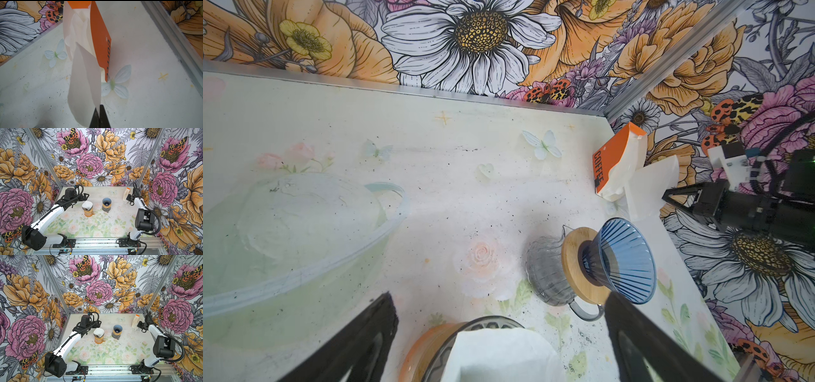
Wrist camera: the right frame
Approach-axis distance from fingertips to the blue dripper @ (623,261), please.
165 millimetres
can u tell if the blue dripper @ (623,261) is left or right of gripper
Right
